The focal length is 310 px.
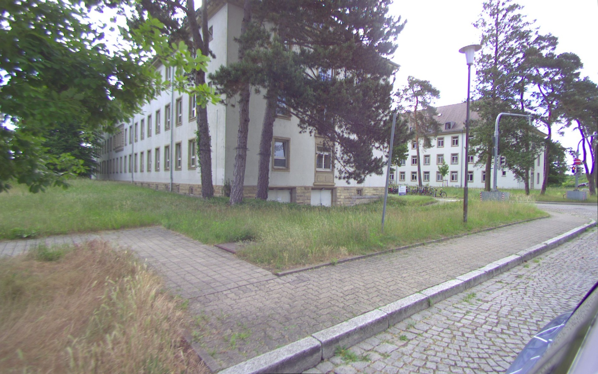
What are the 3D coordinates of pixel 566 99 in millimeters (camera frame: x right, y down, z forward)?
(28709, -8563, 32671)

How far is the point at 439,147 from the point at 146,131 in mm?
56853

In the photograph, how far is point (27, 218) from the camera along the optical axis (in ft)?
25.8

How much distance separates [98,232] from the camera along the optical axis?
7960mm

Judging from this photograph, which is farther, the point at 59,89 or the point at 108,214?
the point at 108,214

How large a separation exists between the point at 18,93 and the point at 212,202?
394 inches

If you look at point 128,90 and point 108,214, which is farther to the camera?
point 108,214

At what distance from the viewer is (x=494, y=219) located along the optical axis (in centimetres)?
1119

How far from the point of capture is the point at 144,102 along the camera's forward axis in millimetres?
3749

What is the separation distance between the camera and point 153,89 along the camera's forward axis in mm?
3431

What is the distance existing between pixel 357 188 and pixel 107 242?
71.0 feet

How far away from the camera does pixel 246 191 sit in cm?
1929

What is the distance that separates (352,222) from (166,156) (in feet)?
80.2

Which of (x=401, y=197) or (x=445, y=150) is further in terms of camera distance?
(x=445, y=150)

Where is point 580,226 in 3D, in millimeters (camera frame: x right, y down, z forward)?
(9927, 1452, 10750)

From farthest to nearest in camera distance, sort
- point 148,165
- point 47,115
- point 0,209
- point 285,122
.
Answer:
point 148,165 → point 285,122 → point 0,209 → point 47,115

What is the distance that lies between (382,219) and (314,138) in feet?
49.4

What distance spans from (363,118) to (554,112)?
3575 centimetres

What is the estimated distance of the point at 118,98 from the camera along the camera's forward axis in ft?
11.3

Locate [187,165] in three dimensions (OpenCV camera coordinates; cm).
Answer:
(-794, -126, 2293)

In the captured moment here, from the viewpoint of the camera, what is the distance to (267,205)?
11.7 metres

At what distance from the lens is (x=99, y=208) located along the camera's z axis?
39.6 ft

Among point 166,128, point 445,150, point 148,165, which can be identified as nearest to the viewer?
point 166,128
